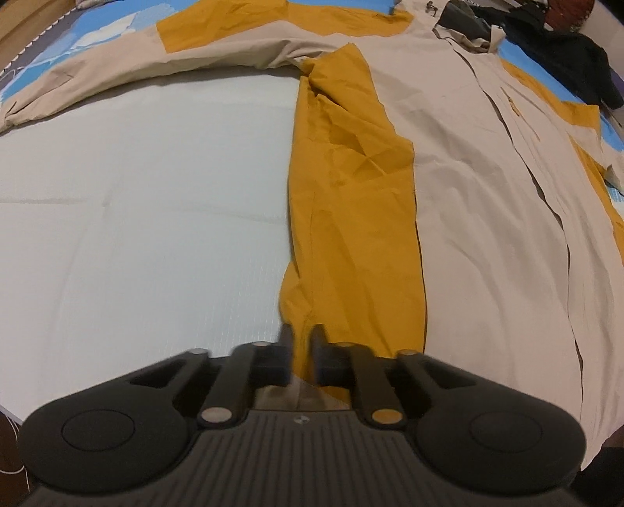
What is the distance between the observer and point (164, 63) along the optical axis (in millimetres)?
222

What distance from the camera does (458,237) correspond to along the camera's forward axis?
0.189 meters

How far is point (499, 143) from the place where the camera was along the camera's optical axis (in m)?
0.241

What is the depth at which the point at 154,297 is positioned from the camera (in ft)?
0.505

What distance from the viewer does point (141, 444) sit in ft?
0.144

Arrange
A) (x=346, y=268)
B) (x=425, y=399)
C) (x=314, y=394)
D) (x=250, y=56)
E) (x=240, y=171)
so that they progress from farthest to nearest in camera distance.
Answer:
1. (x=250, y=56)
2. (x=240, y=171)
3. (x=346, y=268)
4. (x=314, y=394)
5. (x=425, y=399)

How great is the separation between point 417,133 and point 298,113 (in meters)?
0.105

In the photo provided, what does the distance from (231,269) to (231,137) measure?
4.34 inches

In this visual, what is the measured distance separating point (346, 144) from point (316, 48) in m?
0.133

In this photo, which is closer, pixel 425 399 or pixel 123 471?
pixel 123 471

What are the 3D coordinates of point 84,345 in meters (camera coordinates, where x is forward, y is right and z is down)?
(0.135, -0.136, 0.052)

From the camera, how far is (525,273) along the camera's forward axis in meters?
0.184

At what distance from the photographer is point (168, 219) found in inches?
6.88

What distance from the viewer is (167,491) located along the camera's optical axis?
0.034 m

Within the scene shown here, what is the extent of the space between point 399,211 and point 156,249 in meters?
0.163

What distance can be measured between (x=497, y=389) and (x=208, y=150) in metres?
0.223

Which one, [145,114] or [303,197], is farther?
[145,114]

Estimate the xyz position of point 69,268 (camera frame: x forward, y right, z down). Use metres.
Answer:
(0.151, -0.162, 0.005)

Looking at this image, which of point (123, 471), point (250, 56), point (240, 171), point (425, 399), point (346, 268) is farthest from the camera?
point (250, 56)

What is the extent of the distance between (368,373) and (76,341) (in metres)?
0.172

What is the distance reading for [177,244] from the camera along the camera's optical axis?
0.169m

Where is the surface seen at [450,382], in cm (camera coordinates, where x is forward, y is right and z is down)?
(7.4, 4.4, 3.7)

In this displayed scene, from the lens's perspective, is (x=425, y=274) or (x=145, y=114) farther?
(x=145, y=114)
